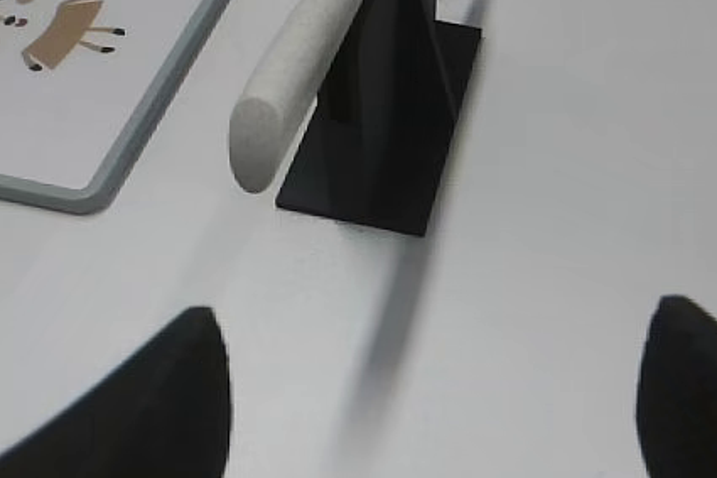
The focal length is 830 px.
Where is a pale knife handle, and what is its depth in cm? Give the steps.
Position in the image: (279, 93)
Edges: (273, 39), (328, 67)
Size in the image = sqrt((328 - 273)**2 + (67 - 39)**2) = 62 px
True size ~ 2.1 cm
Depth = focal length * true size / size in the image = 830 * 2.1 / 62 = 28.1 cm
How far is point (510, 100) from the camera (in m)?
0.474
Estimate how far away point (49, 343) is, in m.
0.370
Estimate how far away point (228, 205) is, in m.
0.420
